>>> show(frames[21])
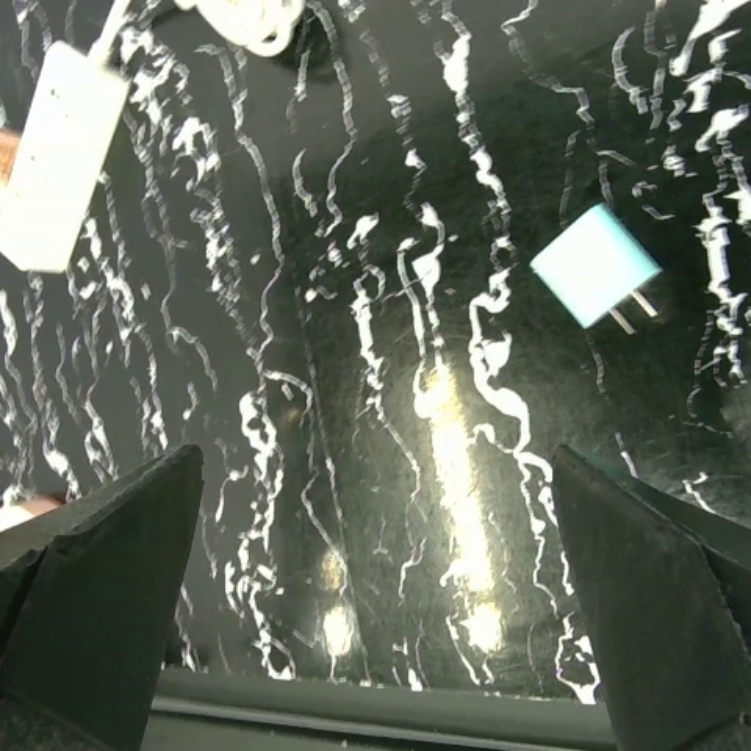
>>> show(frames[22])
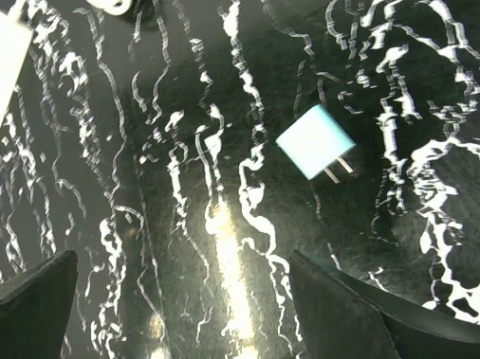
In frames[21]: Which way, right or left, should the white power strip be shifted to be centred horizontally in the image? right
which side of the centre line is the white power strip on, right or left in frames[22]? left
